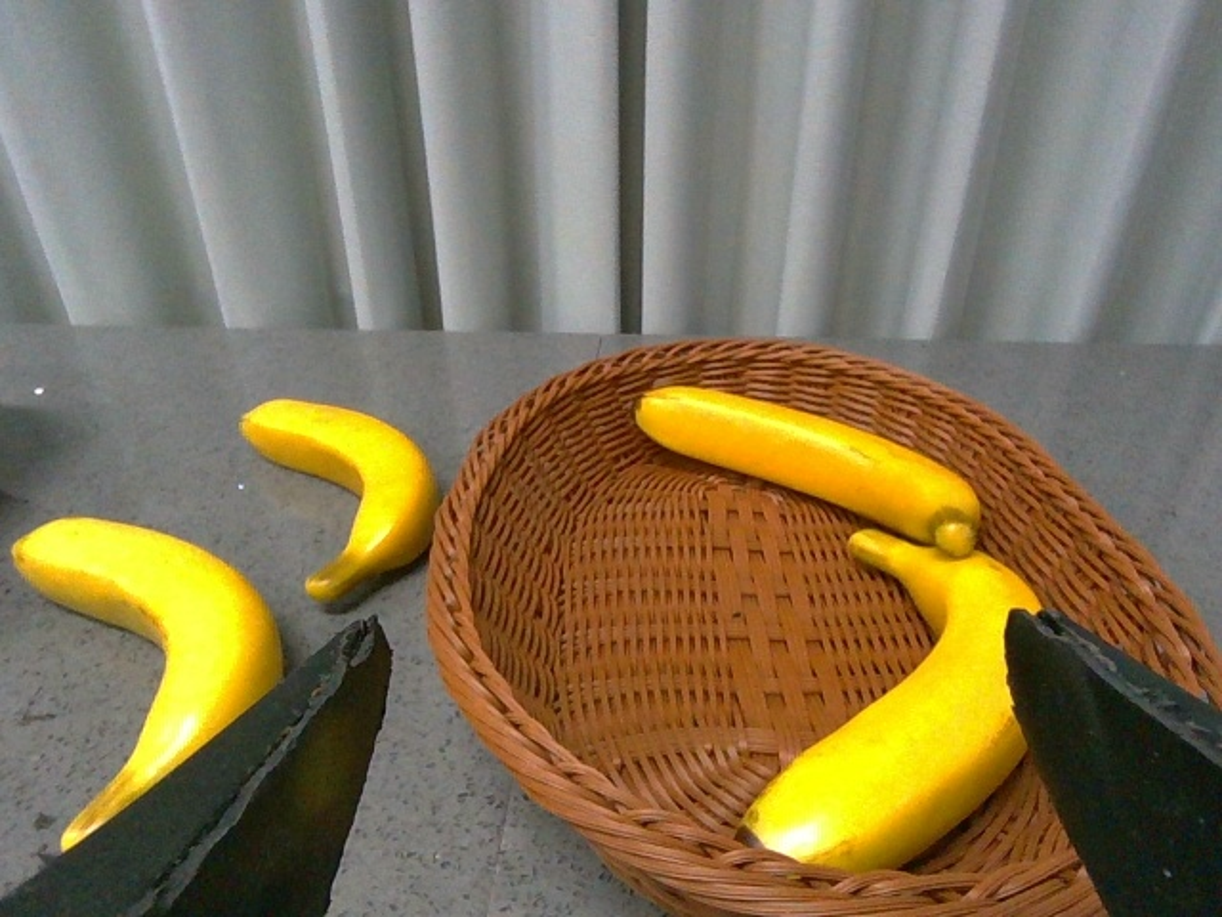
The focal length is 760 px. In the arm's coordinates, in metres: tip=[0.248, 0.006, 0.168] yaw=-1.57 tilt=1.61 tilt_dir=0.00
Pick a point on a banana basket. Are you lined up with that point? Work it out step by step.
Banana basket: pixel (499, 575)
Where the gripper would land if lowered vertically: below the picture
Offset right in the picture ≈ -0.055 m
Offset up in the picture ≈ 0.168 m
Picture right, in the arm's axes = (cos(yaw), sin(yaw)) = (cos(-1.57), sin(-1.57)) = (0.001, -1.000)
Picture up, in the arm's axes = (-sin(yaw), cos(yaw)) = (1.000, 0.001)
Move = offset right · picture right + offset up · picture up = -0.055 · (0.001, -1.000) + 0.168 · (1.000, 0.001) = (0.168, 0.055) m
Target = tip + move = (0.248, 0.006) + (0.168, 0.055) = (0.416, 0.061) m
Length of the move = √(0.168² + 0.055²) = 0.177 m
Lined up (within 0.02 m)? 0.177 ≥ 0.02, so no
